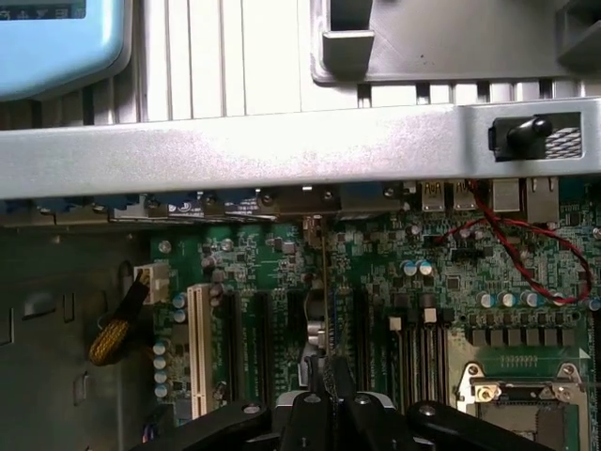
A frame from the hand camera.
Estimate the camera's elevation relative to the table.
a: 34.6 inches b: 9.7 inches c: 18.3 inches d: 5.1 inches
b

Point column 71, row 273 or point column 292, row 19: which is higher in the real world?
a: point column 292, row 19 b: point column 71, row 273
b

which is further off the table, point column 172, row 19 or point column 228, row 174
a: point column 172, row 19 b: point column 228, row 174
b

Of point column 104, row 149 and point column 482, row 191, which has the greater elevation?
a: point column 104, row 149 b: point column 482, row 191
a

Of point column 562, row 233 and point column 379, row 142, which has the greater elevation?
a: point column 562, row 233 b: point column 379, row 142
b

